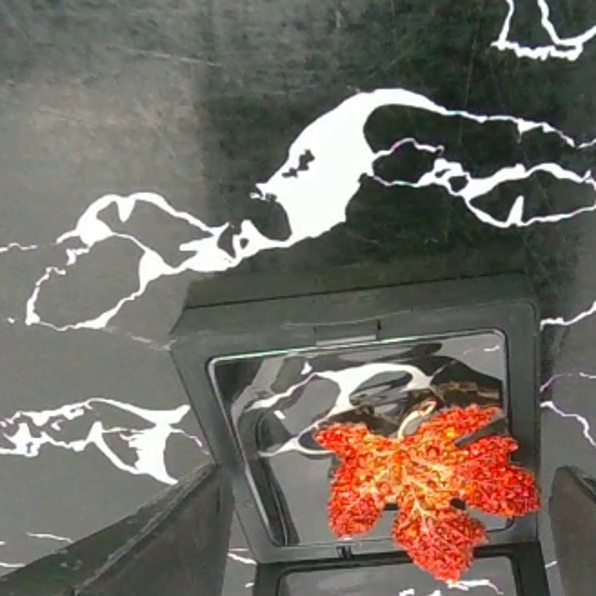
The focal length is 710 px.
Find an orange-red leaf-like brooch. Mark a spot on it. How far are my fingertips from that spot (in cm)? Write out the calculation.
Where the fingertips would meet: pixel (387, 473), depth ~ 14.9 cm
Orange-red leaf-like brooch: pixel (418, 471), depth ~ 14.7 cm
Forward = object depth - fingertip depth = 14.7 - 14.9 = -0.2 cm
Right of the fingertips ~ 0.6 cm
Down from the fingertips ~ -0.1 cm
Distance = sqrt(forward**2 + right**2 + down**2) = sqrt((-0.2)**2 + 0.6**2 + (-0.1)**2) = 0.6 cm
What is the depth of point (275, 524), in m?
0.164
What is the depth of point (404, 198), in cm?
12.5
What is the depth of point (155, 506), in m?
0.115
